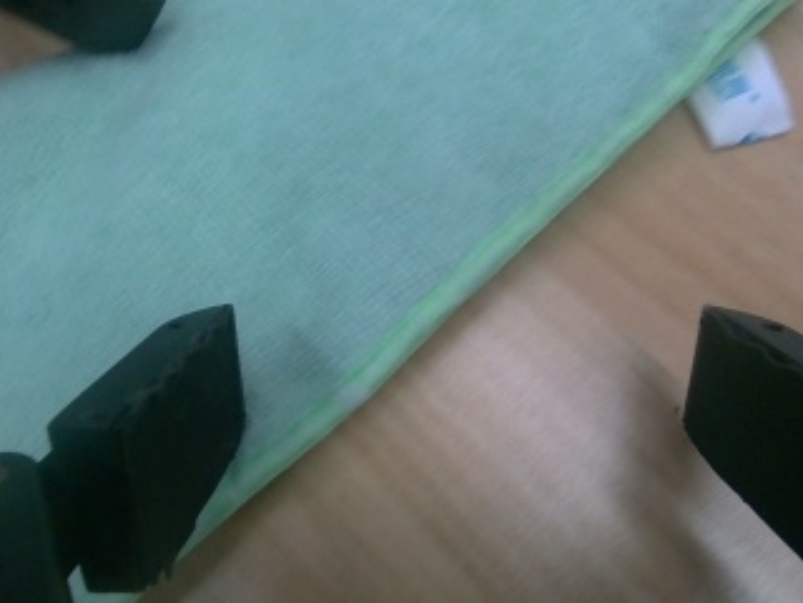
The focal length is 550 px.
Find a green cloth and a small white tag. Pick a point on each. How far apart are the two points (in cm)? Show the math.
Green cloth: at (304, 167), depth ≈ 12.5 cm
Small white tag: at (739, 104), depth ≈ 13.0 cm
Difference in the image plane ≈ 10.5 cm
Depth difference = 13.0 - 12.5 = 0.5 cm
Straight-line distance = sqrt(difference in the image plane^2 + depth difference^2) = sqrt(10.5^2 + 0.5^2) = 10.5 cm
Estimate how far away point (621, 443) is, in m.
0.103
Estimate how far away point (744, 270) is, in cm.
11.6
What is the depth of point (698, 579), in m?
0.094
